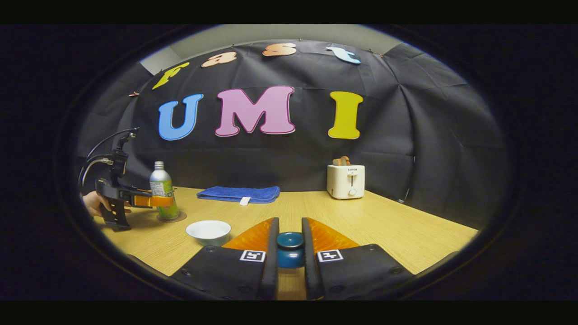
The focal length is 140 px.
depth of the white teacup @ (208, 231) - 20 centimeters
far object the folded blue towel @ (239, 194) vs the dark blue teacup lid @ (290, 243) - the folded blue towel
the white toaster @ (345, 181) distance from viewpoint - 48 centimeters
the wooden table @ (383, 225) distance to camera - 23 centimeters
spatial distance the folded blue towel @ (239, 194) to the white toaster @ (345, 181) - 42 centimeters
